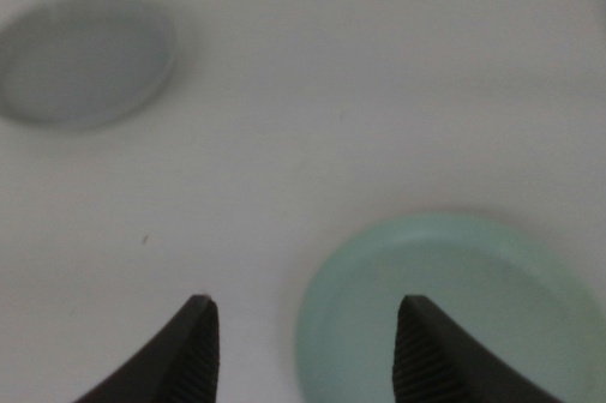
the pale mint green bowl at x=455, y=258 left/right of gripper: right
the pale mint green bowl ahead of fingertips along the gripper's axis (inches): 8.7
